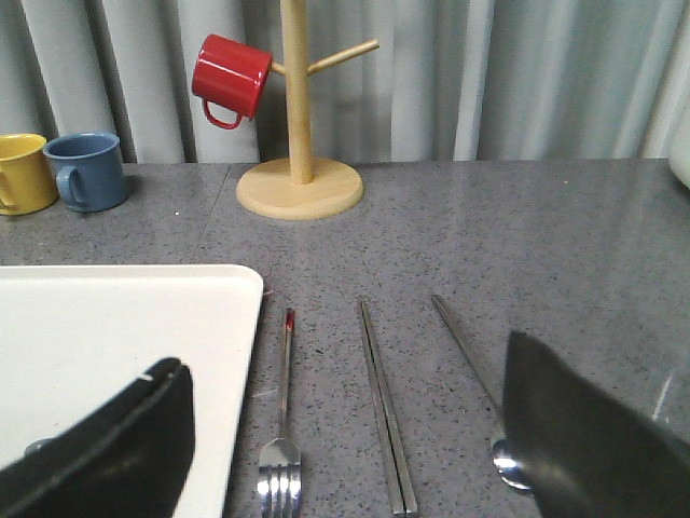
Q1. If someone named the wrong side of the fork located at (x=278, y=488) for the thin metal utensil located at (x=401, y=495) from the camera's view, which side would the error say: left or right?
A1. left

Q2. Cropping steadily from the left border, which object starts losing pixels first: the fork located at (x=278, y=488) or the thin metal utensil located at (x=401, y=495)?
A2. the fork

